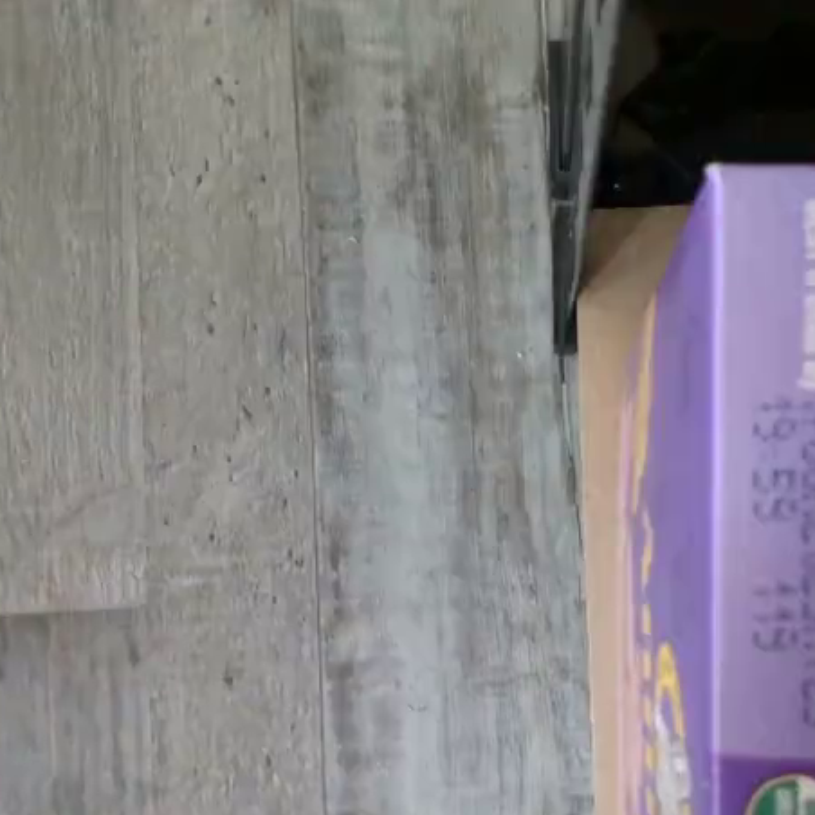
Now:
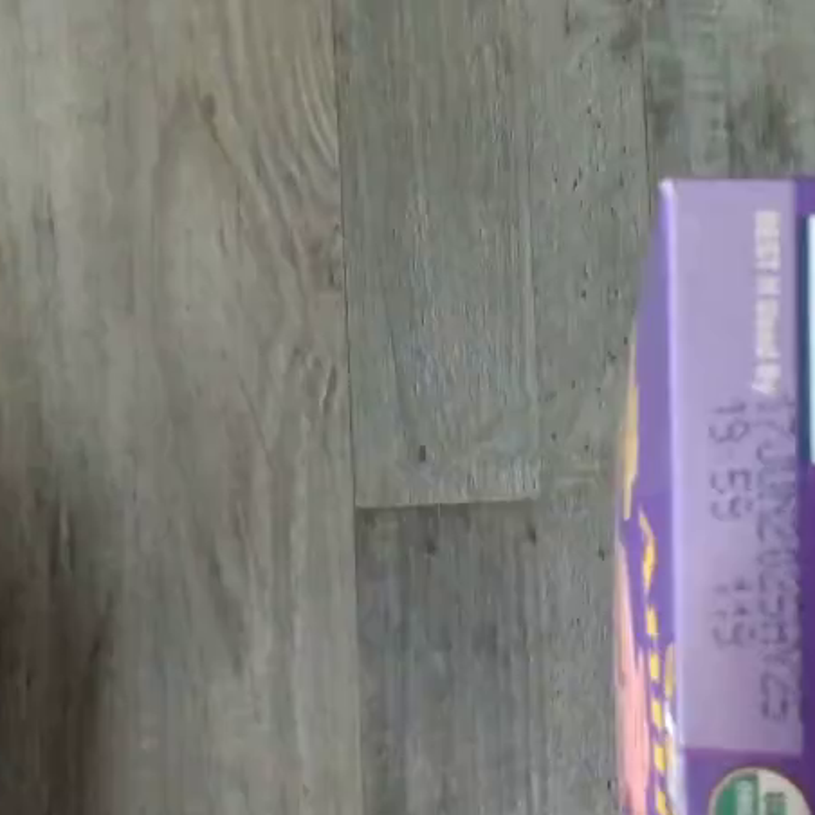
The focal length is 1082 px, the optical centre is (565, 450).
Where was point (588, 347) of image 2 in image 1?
[216, 400]
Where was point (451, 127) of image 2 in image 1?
[31, 101]
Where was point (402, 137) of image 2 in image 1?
out of view
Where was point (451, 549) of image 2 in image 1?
[24, 674]
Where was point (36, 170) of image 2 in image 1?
out of view
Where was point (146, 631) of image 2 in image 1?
out of view
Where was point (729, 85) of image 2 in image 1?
[408, 52]
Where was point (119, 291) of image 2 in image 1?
out of view
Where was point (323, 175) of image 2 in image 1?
out of view
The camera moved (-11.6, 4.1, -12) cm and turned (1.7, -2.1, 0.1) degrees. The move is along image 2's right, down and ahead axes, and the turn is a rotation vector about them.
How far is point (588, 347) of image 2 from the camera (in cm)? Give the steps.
Same point in image 1: (216, 400)
Lens distortion: small
Without the rotation = (216, 400) rotated by (-1.7, 2.1, -0.1) degrees = (260, 433)
Shift in x = 260 − 588 = -328 px
Pixels from centre = 260 − 565 = -305 px
Depth = (focal length × move right − pixels from centre × move ahead) / shift = (1082 × (-11.6) − (-305) × (-12)) / (-328) = (-12551.2 − 3660) / (-328) = -16211.2 / (-328) = 49.4 cm
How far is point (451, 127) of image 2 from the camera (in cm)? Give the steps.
Same point in image 1: (31, 101)
Lens distortion: small
Without the rotation = (31, 101) rotated by (-1.7, 2.1, -0.1) degrees = (83, 143)
Shift in x = 83 − 451 = -368 px
Pixels from centre = 83 − 565 = -482 px
Depth = (focal length × move right − pixels from centre × move ahead) / shift = (1082 × (-11.6) − (-482) × (-12)) / (-368) = (-12551.2 − 5784) / (-368) = -18335.2 / (-368) = 49.8 cm
